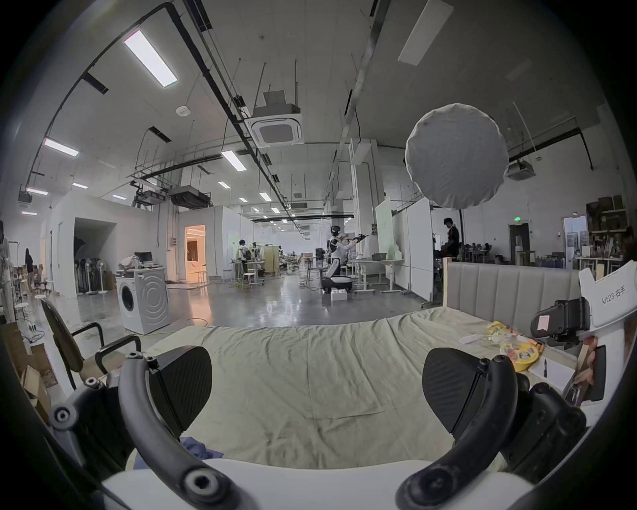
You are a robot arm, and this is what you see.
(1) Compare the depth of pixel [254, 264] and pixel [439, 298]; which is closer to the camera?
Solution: pixel [439, 298]
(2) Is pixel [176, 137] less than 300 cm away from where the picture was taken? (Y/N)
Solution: N
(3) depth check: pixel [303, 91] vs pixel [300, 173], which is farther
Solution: pixel [300, 173]
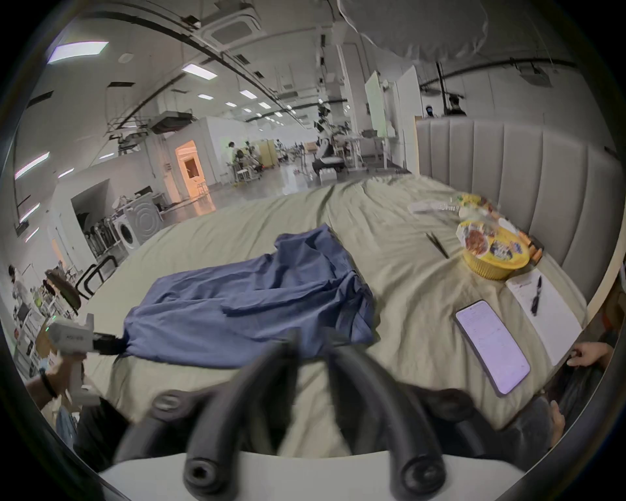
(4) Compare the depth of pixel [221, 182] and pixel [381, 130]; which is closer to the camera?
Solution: pixel [381, 130]
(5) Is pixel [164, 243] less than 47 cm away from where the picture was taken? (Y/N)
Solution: N
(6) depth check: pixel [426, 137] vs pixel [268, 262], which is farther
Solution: pixel [426, 137]
